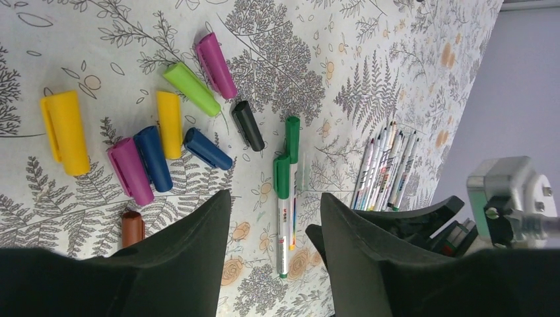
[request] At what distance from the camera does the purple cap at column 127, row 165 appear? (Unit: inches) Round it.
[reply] Approximately 6 in.
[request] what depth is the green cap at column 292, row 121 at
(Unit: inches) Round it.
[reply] Approximately 10 in.
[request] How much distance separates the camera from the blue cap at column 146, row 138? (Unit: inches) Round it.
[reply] Approximately 6 in.
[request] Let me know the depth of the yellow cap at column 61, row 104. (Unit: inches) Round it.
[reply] Approximately 5 in.
